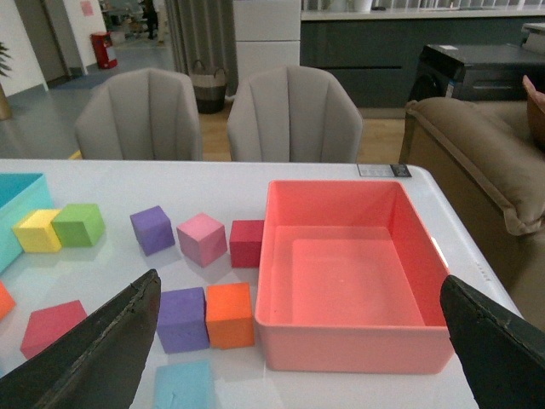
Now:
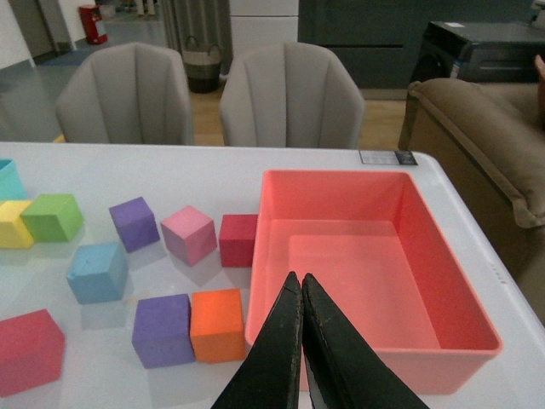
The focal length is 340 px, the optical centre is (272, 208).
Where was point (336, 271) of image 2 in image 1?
[336, 270]
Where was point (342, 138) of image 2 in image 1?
[343, 154]
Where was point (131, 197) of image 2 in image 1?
[149, 206]
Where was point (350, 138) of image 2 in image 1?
[350, 154]
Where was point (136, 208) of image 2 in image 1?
[154, 215]
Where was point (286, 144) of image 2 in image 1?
[289, 159]
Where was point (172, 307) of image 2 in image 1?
[189, 297]
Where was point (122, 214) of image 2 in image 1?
[141, 220]
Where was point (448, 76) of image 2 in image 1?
[443, 95]
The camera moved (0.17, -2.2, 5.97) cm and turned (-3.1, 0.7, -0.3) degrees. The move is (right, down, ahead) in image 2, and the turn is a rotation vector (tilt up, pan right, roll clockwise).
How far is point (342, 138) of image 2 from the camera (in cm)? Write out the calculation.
In image 1: (343, 154)
Lens distortion: small
Corrected for the turn = (343, 154) rotated by (3.1, -0.7, 0.3) degrees = (340, 135)
Shift in y = 135 − 138 = -3 px, too small to triangulate
Depth ≈ 106.3 cm
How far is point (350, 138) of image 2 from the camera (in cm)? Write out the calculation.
In image 1: (350, 154)
Lens distortion: small
Corrected for the turn = (350, 154) rotated by (3.1, -0.7, 0.3) degrees = (347, 136)
Shift in x = 347 − 350 = -3 px, too small to triangulate
Depth ≈ 104.9 cm
